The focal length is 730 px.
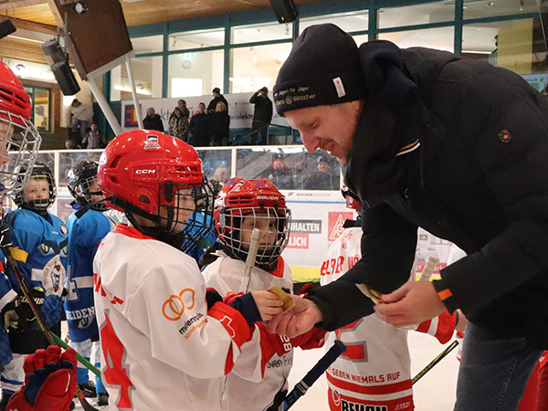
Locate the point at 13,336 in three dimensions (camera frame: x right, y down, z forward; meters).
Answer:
(-1.14, 0.57, 3.23)

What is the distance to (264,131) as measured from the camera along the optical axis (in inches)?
521

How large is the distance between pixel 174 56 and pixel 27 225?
1279 centimetres

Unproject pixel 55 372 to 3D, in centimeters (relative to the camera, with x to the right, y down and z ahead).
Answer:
(-62, 47, 210)

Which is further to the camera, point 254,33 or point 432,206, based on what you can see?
point 254,33

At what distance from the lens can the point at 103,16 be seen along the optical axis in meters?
11.3

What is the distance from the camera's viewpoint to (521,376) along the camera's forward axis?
71.1 inches

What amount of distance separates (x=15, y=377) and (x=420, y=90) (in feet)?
9.99

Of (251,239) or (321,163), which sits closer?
(251,239)

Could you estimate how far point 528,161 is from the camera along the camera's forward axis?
147 centimetres

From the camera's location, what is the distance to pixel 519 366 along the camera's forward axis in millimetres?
1793

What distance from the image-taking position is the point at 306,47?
1577 millimetres

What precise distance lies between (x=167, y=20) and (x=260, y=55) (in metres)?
2.31

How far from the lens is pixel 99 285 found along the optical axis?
2.02 m

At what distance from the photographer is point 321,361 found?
2333 mm

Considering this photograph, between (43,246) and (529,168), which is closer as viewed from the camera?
(529,168)

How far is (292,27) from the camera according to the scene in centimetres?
1471

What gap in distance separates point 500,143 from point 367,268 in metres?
0.57

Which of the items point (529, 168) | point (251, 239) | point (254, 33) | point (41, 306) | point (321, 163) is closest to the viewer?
point (529, 168)

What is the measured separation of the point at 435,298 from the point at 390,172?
0.29m

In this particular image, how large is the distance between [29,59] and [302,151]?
11.5 metres

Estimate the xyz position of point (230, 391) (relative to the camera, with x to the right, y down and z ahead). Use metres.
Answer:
(-0.14, 0.59, 2.33)

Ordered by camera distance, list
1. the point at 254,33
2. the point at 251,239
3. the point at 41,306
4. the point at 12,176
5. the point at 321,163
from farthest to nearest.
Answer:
the point at 254,33 > the point at 321,163 > the point at 41,306 > the point at 251,239 > the point at 12,176
